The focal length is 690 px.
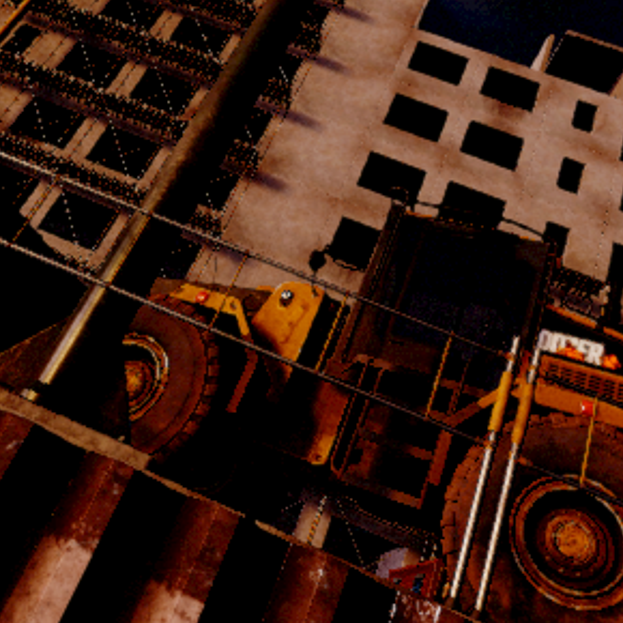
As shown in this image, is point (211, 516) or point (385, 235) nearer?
point (211, 516)

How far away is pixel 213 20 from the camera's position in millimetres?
34733

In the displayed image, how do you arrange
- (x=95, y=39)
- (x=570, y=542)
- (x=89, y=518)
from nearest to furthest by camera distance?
(x=89, y=518), (x=570, y=542), (x=95, y=39)

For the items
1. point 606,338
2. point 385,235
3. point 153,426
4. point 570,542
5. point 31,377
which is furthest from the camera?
point 385,235

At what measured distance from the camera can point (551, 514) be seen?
562cm

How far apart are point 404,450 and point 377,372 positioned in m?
1.04

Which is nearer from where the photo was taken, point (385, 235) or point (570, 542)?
point (570, 542)

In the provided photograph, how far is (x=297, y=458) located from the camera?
23.7 ft

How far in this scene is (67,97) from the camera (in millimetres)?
31741

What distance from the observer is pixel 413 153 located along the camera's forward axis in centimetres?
3277

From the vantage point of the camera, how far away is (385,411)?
278 inches

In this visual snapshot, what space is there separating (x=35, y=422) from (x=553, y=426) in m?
4.06

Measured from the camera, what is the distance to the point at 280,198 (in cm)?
3112

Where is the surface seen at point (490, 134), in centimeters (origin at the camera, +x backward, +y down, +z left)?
(-3504, -940, -934)

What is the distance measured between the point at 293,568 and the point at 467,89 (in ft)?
115

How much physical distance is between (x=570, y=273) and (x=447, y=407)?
24.9m

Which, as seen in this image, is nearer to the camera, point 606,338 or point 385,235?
point 606,338

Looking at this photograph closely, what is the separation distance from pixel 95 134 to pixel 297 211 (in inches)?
406

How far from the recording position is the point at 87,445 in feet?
11.1

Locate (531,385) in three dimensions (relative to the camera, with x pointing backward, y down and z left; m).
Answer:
(-3.84, 0.37, -1.19)

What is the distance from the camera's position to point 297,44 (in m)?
34.4

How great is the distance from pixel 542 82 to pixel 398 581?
25.9 metres

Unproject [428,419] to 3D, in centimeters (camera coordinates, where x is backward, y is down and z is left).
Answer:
(-368, 53, -60)
